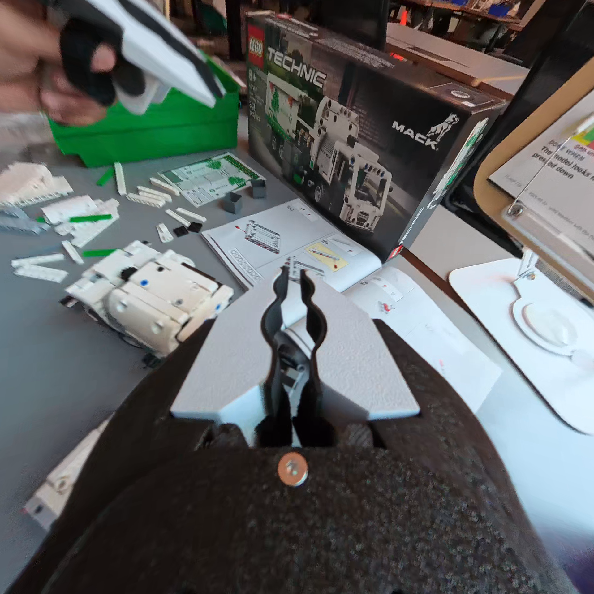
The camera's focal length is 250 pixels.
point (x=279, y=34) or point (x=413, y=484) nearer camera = Point (x=413, y=484)
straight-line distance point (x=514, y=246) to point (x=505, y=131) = 72.1 centimetres
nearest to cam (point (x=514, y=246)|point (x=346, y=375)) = Point (x=346, y=375)
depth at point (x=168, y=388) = 7.0 centimetres
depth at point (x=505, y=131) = 94.9 centimetres
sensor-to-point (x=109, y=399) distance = 22.3 centimetres
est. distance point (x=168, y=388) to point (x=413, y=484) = 6.3 centimetres
